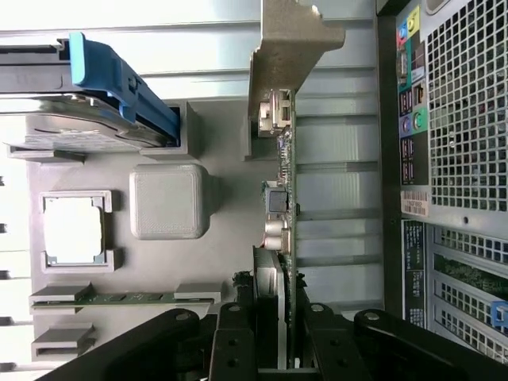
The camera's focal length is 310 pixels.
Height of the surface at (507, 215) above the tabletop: 4.5in.
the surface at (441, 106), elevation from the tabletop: 2.7in.
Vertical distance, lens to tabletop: 10.2in.
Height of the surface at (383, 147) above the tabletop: 0.6in.
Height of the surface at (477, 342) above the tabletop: 2.8in.
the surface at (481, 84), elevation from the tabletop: 4.0in.
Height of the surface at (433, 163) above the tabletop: 2.2in.
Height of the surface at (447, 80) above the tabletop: 3.0in.
